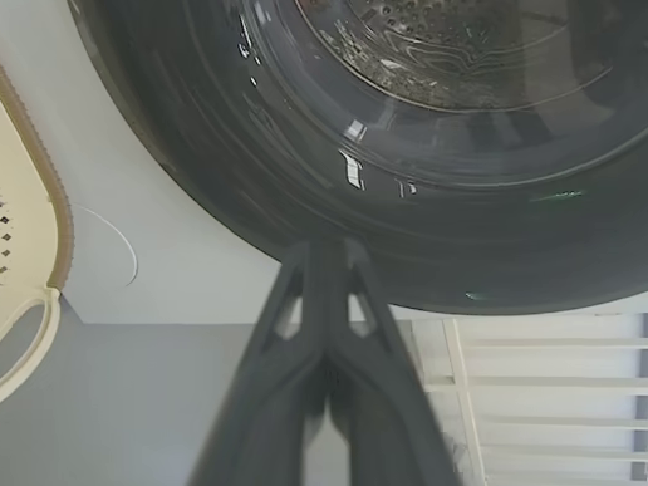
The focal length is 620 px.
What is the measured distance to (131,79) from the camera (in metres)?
0.38

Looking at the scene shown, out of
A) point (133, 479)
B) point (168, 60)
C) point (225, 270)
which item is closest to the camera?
point (168, 60)

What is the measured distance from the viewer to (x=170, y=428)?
2.722 ft

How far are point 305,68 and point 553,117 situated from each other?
0.17 meters

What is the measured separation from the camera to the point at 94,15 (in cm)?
35.6

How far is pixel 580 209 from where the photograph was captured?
1.319 ft

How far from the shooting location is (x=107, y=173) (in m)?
0.49

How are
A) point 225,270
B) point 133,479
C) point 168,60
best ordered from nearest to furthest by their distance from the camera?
point 168,60
point 225,270
point 133,479

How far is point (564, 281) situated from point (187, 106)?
0.904 ft

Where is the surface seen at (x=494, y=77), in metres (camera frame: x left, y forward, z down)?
(-0.117, 0.407, -0.112)

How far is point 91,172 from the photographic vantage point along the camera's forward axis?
49.0cm

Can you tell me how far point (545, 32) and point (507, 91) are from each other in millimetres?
47

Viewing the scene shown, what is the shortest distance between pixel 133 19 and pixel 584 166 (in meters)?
0.31

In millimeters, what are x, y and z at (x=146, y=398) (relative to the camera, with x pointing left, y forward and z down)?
(212, 782, 185)

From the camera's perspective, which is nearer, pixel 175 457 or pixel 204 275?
pixel 204 275

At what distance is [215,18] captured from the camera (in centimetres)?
36.5

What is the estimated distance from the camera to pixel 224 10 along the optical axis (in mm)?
366

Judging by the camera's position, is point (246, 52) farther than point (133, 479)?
No

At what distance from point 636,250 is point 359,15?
9.32 inches

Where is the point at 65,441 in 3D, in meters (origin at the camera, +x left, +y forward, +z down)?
(0.255, 0.650, 0.195)

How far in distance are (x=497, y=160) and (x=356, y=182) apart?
10.2 cm

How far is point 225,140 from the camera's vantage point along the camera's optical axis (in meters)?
0.40
